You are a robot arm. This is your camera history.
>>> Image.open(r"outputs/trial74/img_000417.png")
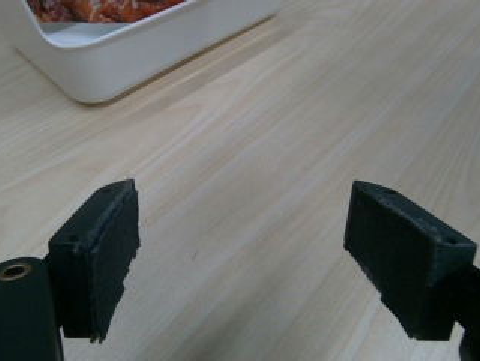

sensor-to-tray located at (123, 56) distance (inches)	7.7
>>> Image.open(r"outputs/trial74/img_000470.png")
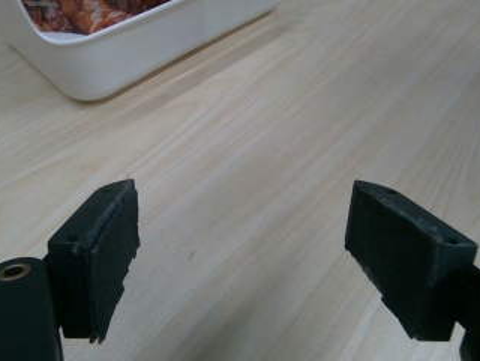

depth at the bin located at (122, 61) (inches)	7.8
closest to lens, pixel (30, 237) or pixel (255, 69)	pixel (30, 237)
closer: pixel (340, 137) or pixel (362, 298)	pixel (362, 298)
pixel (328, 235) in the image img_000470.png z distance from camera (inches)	6.8
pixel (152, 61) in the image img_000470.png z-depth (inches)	8.7
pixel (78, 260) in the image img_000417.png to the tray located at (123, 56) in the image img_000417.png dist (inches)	6.6
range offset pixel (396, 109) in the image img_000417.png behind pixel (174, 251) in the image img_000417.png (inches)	3.2
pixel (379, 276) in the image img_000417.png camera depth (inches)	3.5
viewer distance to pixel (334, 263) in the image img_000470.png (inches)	6.5
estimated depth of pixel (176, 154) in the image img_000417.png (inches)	7.9
